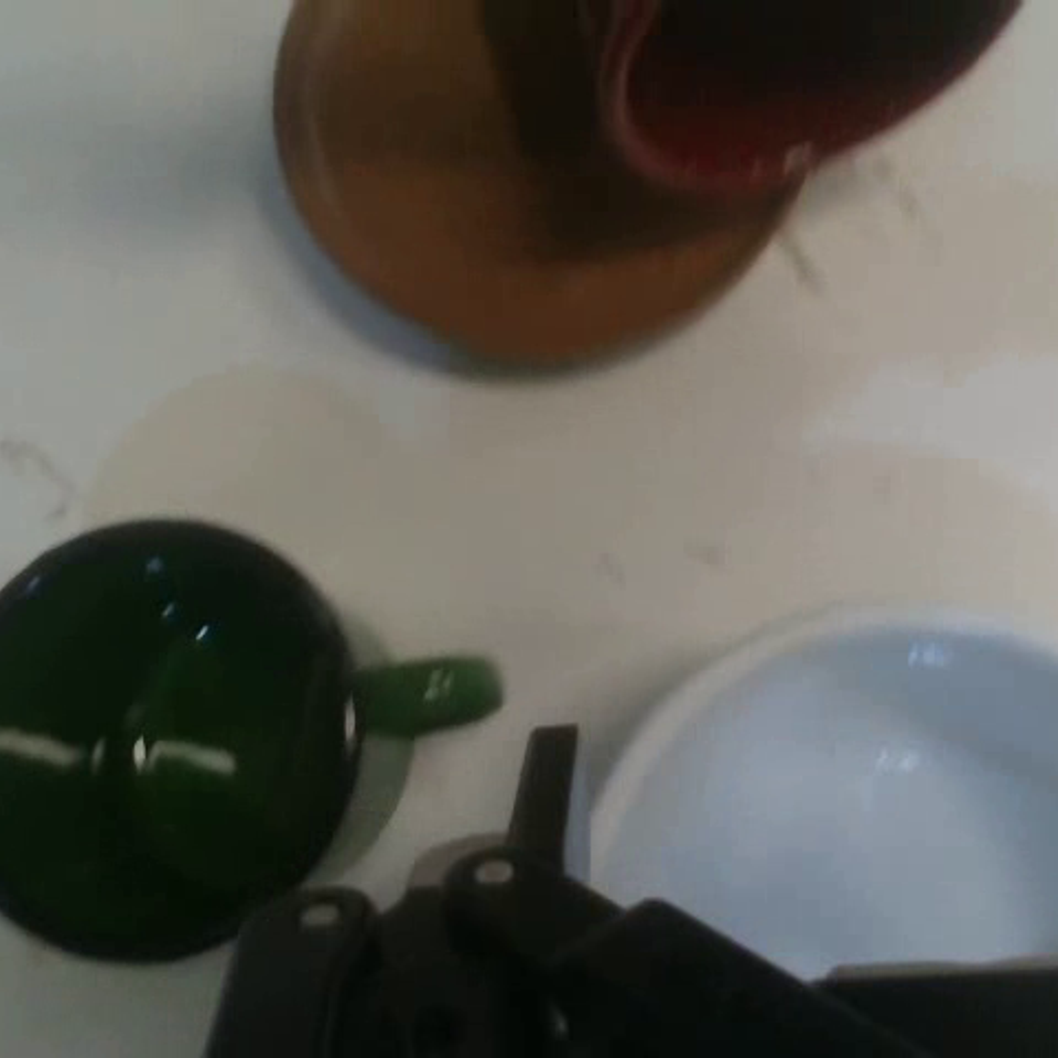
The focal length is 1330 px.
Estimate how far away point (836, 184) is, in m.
0.372
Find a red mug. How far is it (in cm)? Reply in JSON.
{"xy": [726, 98], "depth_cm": 33.4}
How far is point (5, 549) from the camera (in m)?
0.369
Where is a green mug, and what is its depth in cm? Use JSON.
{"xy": [157, 710], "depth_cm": 34.6}
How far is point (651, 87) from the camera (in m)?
0.317
